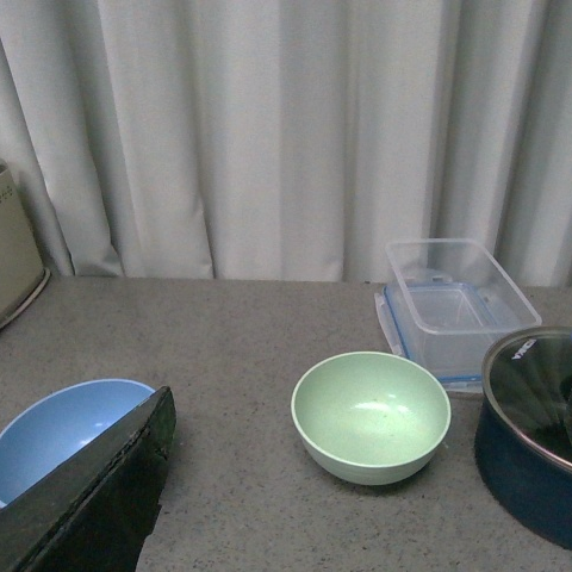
Check the distance from my fingertips to the green bowl at (371, 410). Tell me briefly.
It measures 0.370 m.
What's the left-right and up-down distance between where the gripper is pointing and the blue bowl at (50, 431)? Tell me briefly.
0.244 m to the left and 0.239 m down, roughly.
Find the distance between the blue bowl at (50, 431) and the camera. Tell me briefly.
0.407 m.
